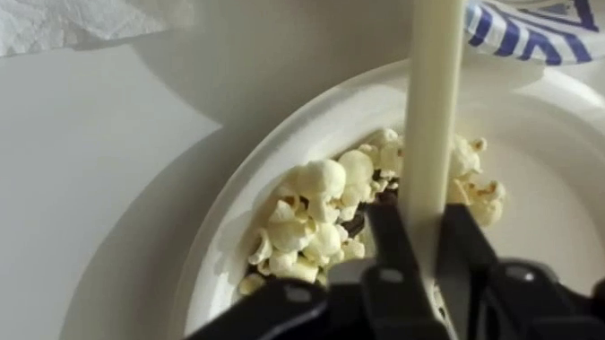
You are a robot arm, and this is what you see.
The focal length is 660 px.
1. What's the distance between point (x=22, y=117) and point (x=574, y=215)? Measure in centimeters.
22.0 centimeters.
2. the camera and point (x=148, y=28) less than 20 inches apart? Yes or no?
Yes.
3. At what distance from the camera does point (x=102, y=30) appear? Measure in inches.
8.8 inches.
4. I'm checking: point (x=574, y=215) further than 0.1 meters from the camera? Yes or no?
Yes.
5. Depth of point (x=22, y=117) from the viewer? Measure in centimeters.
22.3 centimeters.
